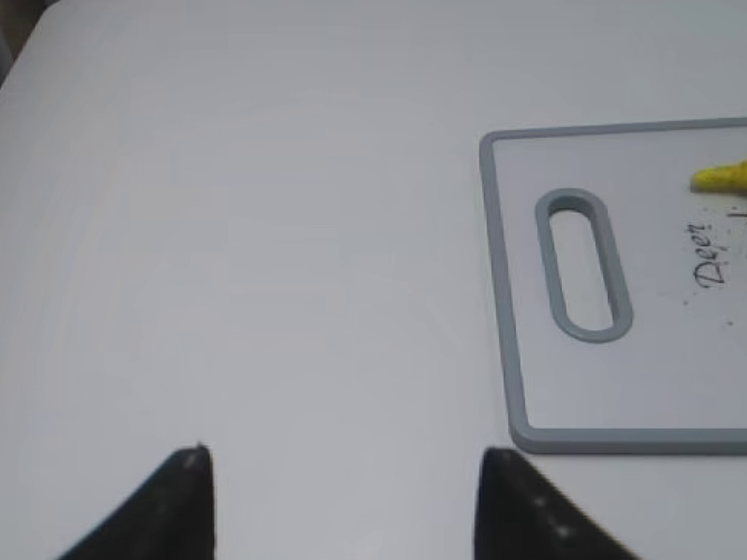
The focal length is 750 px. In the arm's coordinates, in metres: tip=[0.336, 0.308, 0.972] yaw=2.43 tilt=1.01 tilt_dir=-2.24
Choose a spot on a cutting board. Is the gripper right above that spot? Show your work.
Cutting board: pixel (691, 358)
Where the gripper would land: below the picture
Gap right in the picture: about 0.162 m
Gap up in the picture: about 0.162 m
Picture right, in the arm's axes = (cos(yaw), sin(yaw)) = (cos(2.43), sin(2.43)) = (-0.757, 0.653)
Picture up, in the arm's axes = (-sin(yaw), cos(yaw)) = (-0.653, -0.757)
Move = gap right * picture right + gap up * picture up = 0.162 * (-0.757, 0.653) + 0.162 * (-0.653, -0.757) = (-0.228, -0.017) m
New position = tip + move = (0.336, 0.308) + (-0.228, -0.017) = (0.108, 0.291) m
Distance to move = sqrt((-0.228)^2 + (-0.017)^2) = 0.229 m
Lined up (within 0.02 m)? 0.229 >= 0.02, so no
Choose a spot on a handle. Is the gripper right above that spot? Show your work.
Handle: pixel (579, 201)
Where the gripper would land: below the picture
Gap right in the picture: about 0.131 m
Gap up in the picture: about 0.278 m
Picture right, in the arm's axes = (cos(yaw), sin(yaw)) = (cos(2.43), sin(2.43)) = (-0.757, 0.653)
Picture up, in the arm's axes = (-sin(yaw), cos(yaw)) = (-0.653, -0.757)
Move = gap right * picture right + gap up * picture up = 0.131 * (-0.757, 0.653) + 0.278 * (-0.653, -0.757) = (-0.281, -0.125) m
New position = tip + move = (0.336, 0.308) + (-0.281, -0.125) = (0.055, 0.183) m
Distance to move = sqrt((-0.281)^2 + (-0.125)^2) = 0.308 m
Lined up (within 0.02 m)? 0.308 >= 0.02, so no
